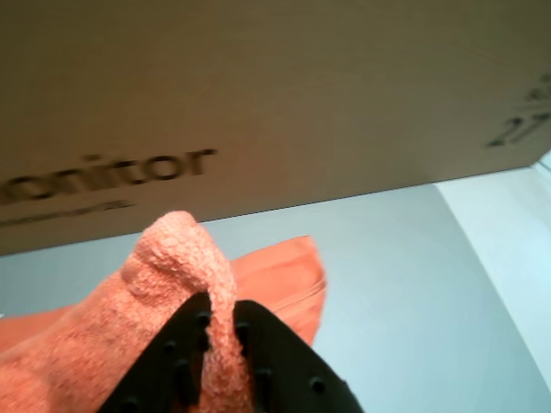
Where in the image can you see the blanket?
(182, 257)

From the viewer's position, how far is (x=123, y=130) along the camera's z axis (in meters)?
0.15

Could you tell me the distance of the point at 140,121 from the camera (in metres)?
0.15

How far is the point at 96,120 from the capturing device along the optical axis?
148 millimetres

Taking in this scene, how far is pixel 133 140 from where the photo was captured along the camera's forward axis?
161 millimetres

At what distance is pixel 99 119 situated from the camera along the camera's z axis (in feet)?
0.48
